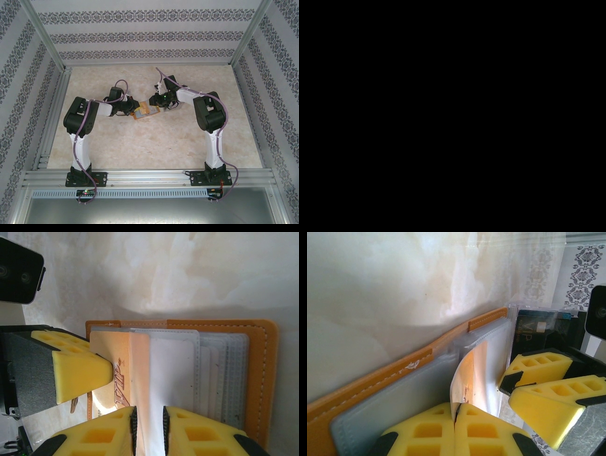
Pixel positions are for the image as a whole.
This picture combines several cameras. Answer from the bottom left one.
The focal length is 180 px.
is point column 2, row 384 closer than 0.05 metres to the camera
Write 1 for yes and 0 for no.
0

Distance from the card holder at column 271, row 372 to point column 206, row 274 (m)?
About 0.06 metres, straight-line.

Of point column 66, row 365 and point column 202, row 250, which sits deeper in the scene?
I think point column 66, row 365.

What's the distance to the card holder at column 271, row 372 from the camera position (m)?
About 0.08 metres from the camera.

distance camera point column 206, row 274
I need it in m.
0.09 metres, roughly.

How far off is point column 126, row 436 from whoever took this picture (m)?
About 0.07 metres.

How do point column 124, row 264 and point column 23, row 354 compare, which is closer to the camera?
point column 23, row 354

